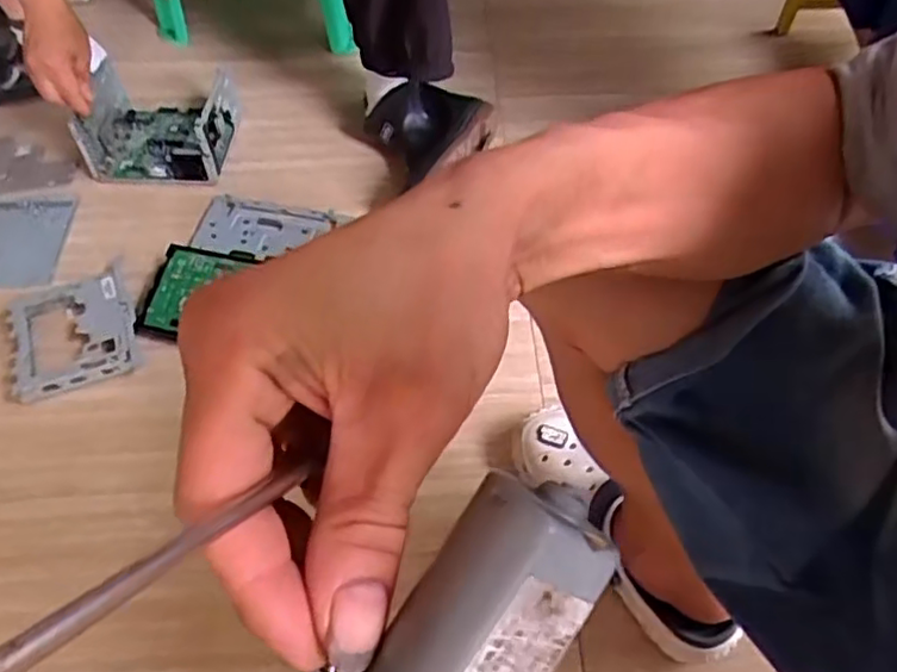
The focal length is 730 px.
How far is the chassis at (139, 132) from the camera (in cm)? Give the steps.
Opposite edges: (69, 122), (238, 122)
Physical span ~ 23.1 cm
Span in pixels = 238 - 69 = 169 px
Distance = focal length * physical span / span in pixels = 730 * 23.1 / 169 = 99.8 cm
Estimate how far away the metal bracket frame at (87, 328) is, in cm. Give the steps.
Opposite edges: (10, 356), (135, 315)
Physical span ~ 15.2 cm
Span in pixels = sqrt((135 - 10)**2 + (356 - 315)**2) = 132 px
Distance = focal length * physical span / span in pixels = 730 * 15.2 / 132 = 84.1 cm
